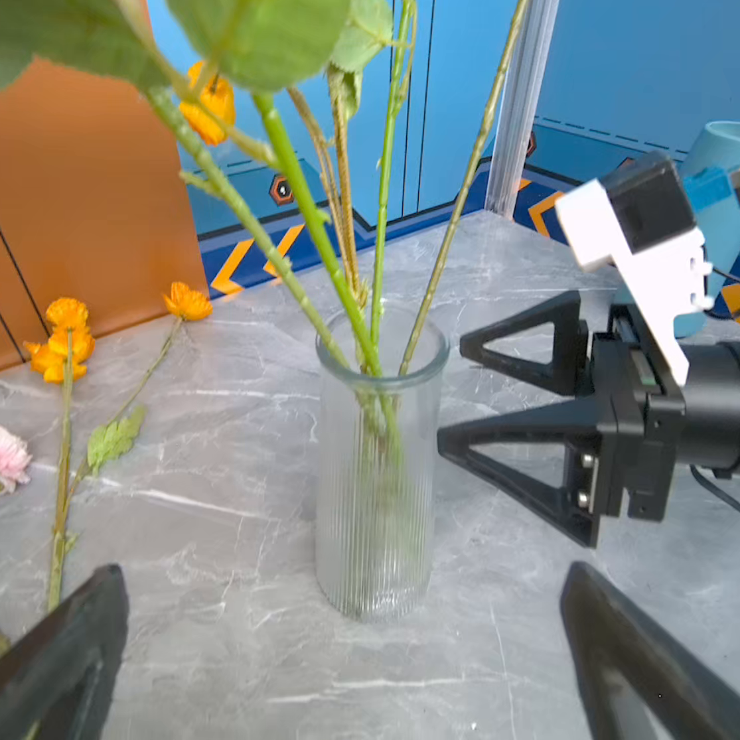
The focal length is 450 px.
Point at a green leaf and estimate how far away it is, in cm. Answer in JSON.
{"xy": [257, 0], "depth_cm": 8.7}
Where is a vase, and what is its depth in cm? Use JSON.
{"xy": [377, 426], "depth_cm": 21.6}
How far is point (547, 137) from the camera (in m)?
0.786
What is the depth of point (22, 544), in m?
0.354
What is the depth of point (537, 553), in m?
0.345
